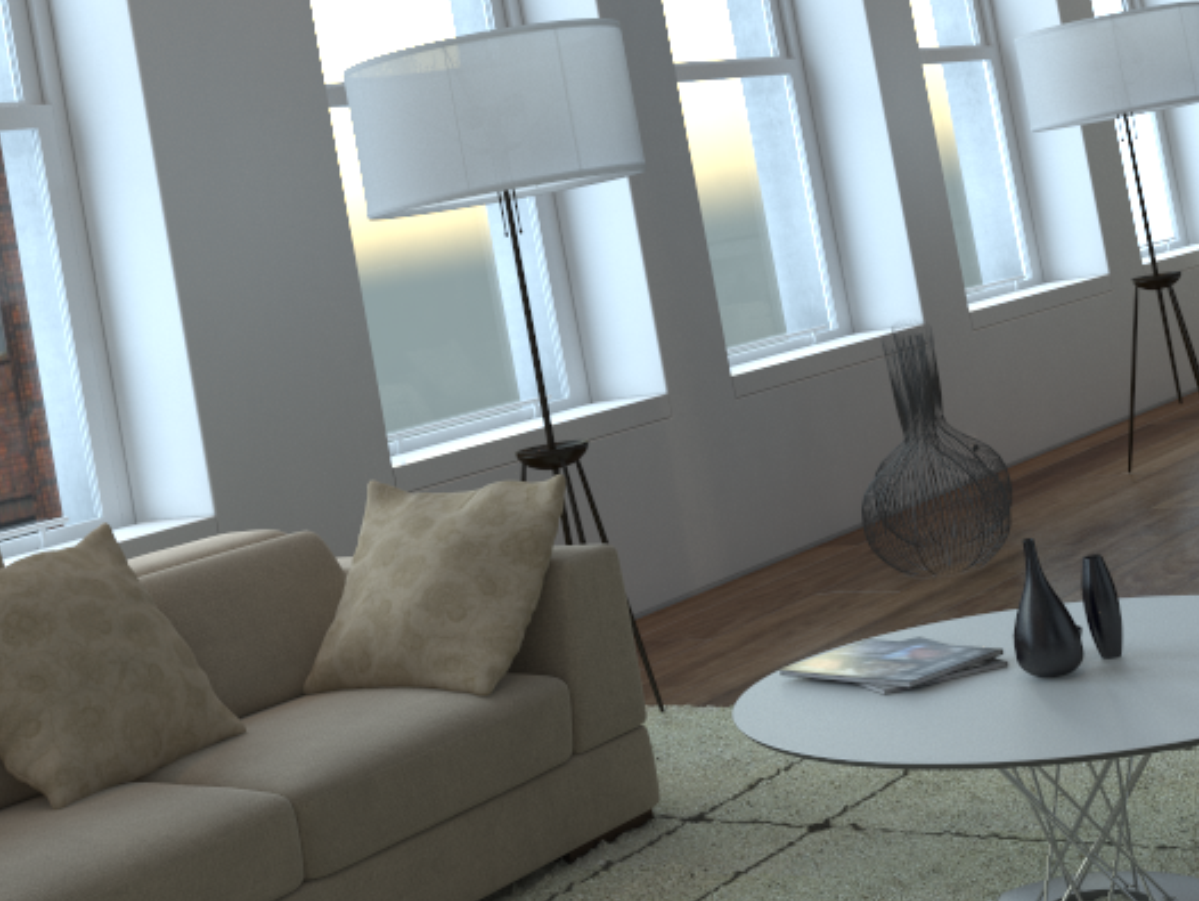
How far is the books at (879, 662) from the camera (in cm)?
337.1
